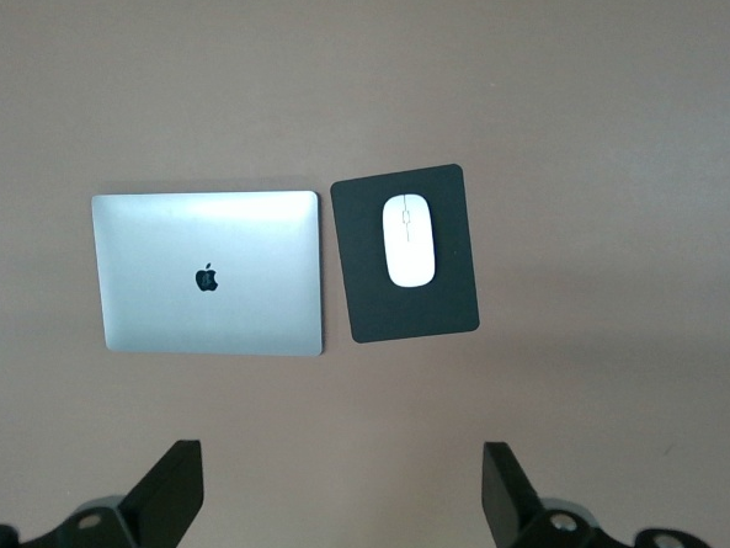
[request] What's the camera depth reading for the spot at pixel column 350, row 404? Tell me briefly.
[reply] Roughly 25.0 in.
[request] What is the true 3D distance from the spot at pixel column 427, row 523 to the spot at pixel column 67, row 484? Tell me briefly.
[reply] ~21.0 in
[request] How far off is the spot at pixel column 65, row 111 from whoever took this picture? Tell me briefly.
[reply] I'd estimate 24.7 in.
[request] Range to the spot at pixel column 265, row 108? Tell me briefly.
[reply] I'd say 23.5 in.
[request] Report the point-to-point distance between the spot at pixel column 350, row 404 and the spot at pixel column 448, row 510. Tell me briefly.
[reply] It comes to 7.9 in.
[request] What's the length of the vector from the spot at pixel column 265, row 108 to the spot at pixel column 713, row 357? Tell me briefly.
[reply] Estimated: 24.9 in.
[request] What depth would a depth sensor at the camera report for the spot at pixel column 448, row 510? Tell me briefly.
[reply] Its depth is about 25.1 in.
[request] At what distance from the camera does the spot at pixel column 713, row 357 appear? Tell me briefly.
[reply] It's about 22.6 in away.
